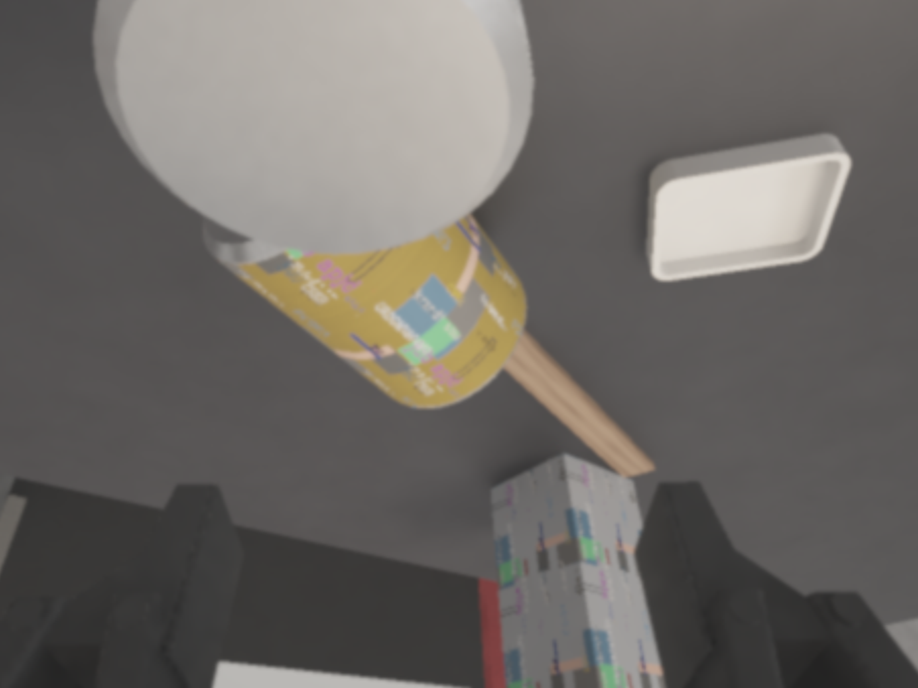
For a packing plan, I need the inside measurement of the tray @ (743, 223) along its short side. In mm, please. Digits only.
55
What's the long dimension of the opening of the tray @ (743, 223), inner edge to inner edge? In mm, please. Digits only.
66
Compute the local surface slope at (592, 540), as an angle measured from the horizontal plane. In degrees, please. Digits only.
90
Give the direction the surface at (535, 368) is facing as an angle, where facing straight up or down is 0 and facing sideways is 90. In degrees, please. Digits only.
1
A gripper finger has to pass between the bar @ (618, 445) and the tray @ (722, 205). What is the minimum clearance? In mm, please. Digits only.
73
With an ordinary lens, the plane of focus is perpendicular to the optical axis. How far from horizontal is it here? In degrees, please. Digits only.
55
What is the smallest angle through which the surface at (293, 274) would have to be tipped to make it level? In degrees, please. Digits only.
4
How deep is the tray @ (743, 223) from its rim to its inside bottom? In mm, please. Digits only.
9
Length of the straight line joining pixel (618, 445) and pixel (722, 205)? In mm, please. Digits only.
214
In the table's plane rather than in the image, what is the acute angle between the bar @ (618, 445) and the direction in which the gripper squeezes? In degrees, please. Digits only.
57
